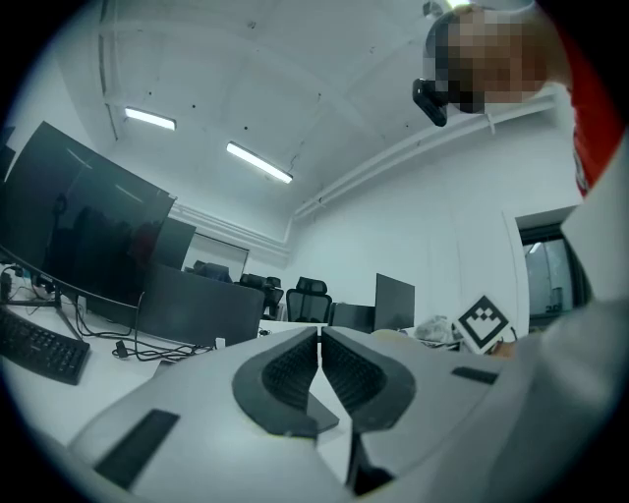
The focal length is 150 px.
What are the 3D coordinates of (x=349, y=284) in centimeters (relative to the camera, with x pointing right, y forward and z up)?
(48.2, 206.0, -47.4)

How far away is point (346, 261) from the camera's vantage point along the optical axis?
2.245m

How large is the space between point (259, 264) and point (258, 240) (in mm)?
643

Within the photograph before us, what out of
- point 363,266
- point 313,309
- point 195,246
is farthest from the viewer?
point 195,246

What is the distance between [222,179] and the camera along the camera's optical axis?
2.995 metres

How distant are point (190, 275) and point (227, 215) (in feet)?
10.537

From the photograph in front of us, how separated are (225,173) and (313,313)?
138.63 inches

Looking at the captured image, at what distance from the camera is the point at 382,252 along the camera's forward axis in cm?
180.6

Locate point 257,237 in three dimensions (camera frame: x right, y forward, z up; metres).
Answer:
(-1.236, 3.055, 0.303)

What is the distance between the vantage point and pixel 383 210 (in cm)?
197.4

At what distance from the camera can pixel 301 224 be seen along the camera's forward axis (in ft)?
12.513

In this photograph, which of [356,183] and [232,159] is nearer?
[356,183]

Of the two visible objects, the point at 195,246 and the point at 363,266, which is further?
the point at 195,246

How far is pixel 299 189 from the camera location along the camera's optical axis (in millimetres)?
3269

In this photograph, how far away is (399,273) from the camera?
1.559 meters

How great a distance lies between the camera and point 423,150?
1.344m

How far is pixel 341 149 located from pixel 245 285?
8.857 feet

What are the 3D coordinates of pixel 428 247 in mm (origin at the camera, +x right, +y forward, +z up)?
(1215, 1381, 46)

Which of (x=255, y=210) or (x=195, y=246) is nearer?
(x=195, y=246)

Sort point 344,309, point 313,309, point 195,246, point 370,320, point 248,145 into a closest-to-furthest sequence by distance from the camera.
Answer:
point 344,309, point 370,320, point 313,309, point 248,145, point 195,246

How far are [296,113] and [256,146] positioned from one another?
1036 millimetres

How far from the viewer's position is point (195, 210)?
227.5cm

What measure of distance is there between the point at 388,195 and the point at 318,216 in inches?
64.25
